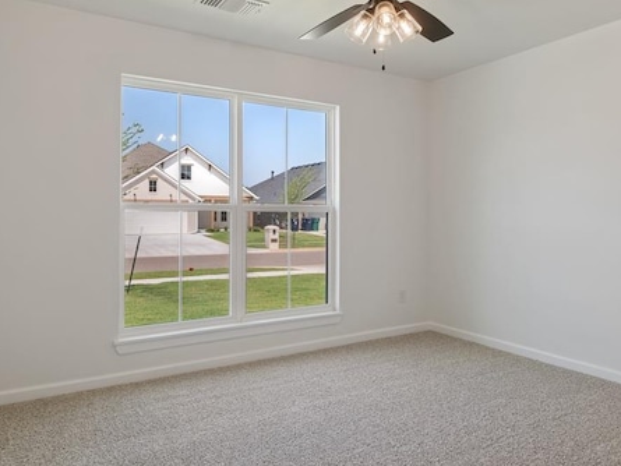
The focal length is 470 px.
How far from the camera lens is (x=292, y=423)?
2.65 meters

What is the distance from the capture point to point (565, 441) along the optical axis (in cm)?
246

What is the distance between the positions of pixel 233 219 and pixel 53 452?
1.97 meters

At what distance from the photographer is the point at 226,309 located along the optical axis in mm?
3741

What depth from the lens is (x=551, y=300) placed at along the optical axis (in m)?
3.71

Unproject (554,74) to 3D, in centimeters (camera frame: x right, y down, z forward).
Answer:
(186, -121, 360)

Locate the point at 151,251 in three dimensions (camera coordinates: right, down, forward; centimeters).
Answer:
(-115, 13, 343)

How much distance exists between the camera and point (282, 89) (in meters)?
3.83

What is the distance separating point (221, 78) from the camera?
139 inches

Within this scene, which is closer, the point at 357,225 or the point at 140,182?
the point at 140,182

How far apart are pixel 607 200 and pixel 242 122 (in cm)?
273

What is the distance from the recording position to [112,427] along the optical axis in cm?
257

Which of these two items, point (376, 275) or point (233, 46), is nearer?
point (233, 46)

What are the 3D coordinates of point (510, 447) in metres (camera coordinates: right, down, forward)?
(0.97, 1.04, 2.39)

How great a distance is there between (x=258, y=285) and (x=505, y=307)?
6.81 ft

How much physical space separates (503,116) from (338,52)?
1.51 m

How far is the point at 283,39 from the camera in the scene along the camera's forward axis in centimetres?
351

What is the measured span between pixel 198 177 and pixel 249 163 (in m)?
0.44

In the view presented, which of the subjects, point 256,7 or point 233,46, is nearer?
point 256,7

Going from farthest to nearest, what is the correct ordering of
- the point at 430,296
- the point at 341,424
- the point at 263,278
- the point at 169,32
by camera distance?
the point at 430,296 → the point at 263,278 → the point at 169,32 → the point at 341,424

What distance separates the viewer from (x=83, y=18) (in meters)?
3.01

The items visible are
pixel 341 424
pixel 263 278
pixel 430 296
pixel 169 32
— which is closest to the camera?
pixel 341 424

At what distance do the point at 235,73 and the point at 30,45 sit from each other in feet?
4.50
